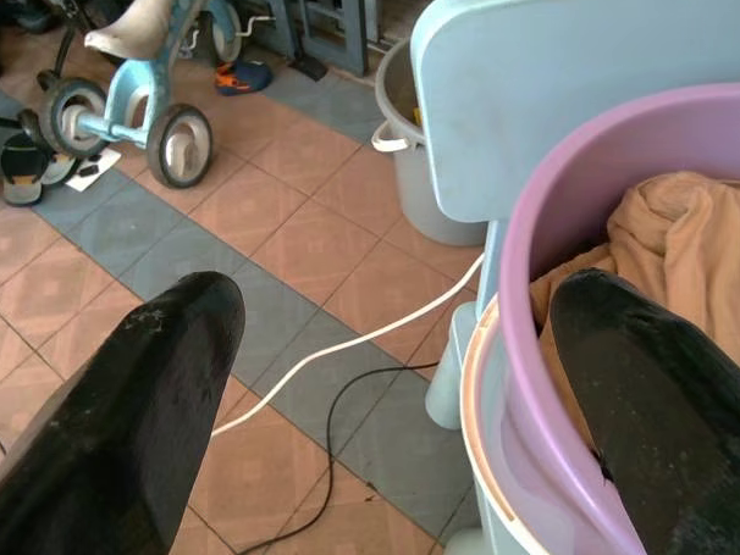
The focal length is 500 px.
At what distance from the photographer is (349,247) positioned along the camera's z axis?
100.0cm

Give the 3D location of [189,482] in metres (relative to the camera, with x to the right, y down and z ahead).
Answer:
(-0.028, 0.032, 0.078)

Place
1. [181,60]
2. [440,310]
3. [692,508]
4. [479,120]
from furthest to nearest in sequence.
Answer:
[181,60] > [440,310] > [479,120] > [692,508]

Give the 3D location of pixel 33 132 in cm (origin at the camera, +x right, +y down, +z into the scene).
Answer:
(-74.7, -32.3, 109.0)

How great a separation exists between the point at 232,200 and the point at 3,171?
531 millimetres

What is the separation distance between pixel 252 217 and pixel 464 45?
0.800 meters

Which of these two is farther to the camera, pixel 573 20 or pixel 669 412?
pixel 573 20

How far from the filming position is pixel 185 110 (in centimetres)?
100.5

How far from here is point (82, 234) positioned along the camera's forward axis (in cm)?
104.5

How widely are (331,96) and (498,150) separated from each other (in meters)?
0.923

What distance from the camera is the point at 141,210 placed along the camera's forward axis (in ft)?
3.508

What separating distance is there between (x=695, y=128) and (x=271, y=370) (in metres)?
0.738

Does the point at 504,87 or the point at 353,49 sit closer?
the point at 504,87

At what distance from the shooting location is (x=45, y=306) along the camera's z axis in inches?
38.26

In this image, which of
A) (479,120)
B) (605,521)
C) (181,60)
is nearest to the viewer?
(605,521)

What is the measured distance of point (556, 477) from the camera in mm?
202

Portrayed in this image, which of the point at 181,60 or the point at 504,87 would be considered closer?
the point at 504,87

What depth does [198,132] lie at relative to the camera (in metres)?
1.046

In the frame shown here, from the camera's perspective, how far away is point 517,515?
0.250 metres

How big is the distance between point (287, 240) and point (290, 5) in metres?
0.588

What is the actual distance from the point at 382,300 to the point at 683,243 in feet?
2.197

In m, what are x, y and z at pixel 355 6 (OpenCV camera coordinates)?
(-0.031, -0.588, 1.067)

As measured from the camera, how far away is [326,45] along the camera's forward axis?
3.966ft
